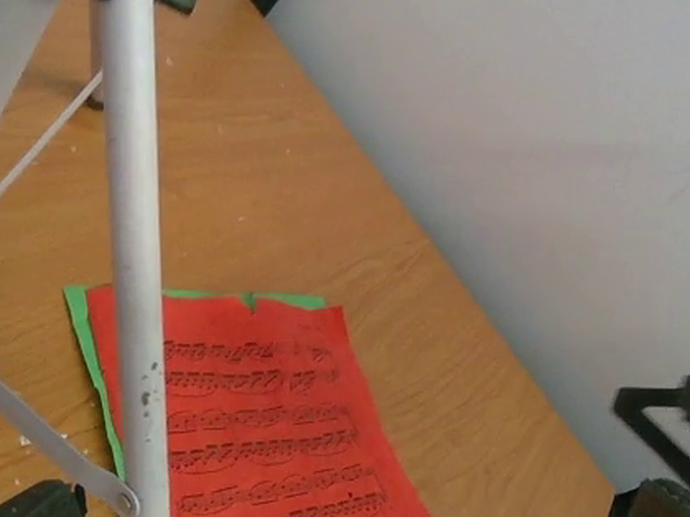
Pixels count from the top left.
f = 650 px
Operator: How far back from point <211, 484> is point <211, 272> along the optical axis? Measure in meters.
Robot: Approx. 0.102 m
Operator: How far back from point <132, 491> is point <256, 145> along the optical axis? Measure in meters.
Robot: Approx. 0.389 m
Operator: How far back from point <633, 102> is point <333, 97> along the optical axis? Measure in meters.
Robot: Approx. 0.166 m
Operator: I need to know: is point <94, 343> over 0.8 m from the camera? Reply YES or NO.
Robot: NO
